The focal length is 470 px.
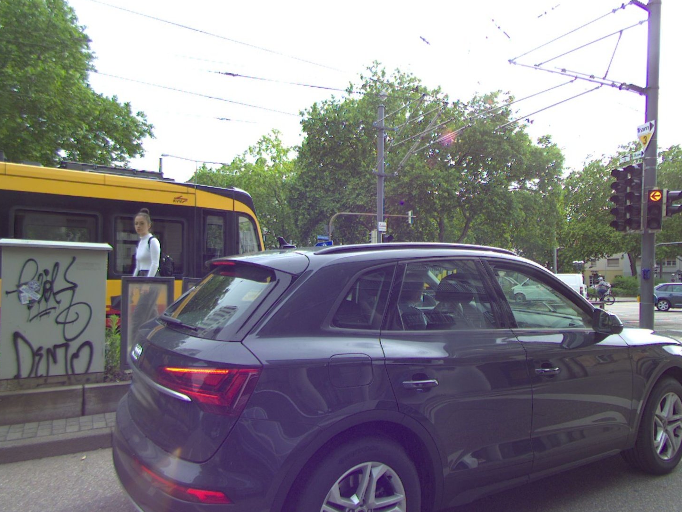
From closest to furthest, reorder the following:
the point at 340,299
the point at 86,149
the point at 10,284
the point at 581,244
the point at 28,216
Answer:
the point at 340,299 < the point at 10,284 < the point at 28,216 < the point at 86,149 < the point at 581,244

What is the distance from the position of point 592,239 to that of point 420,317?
260 ft

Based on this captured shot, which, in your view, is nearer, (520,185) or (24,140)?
(24,140)

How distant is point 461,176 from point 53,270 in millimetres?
35320

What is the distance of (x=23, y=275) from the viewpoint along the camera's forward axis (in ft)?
13.1

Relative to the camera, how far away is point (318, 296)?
2205 mm

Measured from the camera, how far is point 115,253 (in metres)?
9.57

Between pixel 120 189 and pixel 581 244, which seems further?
pixel 581 244

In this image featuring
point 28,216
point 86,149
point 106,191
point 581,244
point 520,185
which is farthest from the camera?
point 581,244

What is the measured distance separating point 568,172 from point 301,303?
8558 centimetres

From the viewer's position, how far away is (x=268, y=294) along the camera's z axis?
2.16 metres

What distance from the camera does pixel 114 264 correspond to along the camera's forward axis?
960cm

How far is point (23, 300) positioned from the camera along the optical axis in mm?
3969

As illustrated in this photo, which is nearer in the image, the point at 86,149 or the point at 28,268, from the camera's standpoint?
the point at 28,268

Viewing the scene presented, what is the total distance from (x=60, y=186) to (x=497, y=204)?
1301 inches

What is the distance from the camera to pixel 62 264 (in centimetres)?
411

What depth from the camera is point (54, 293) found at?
13.3ft

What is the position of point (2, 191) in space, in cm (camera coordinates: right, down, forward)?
(-630, -116, 866)

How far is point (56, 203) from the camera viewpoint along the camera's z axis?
909cm

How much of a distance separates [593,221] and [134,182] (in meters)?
79.2

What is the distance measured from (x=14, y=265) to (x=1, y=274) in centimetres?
12

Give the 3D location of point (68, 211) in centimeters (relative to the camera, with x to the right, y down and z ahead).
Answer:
(-537, -84, 916)

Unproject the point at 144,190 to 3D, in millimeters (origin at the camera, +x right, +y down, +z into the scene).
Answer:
(-4193, -1349, 9961)
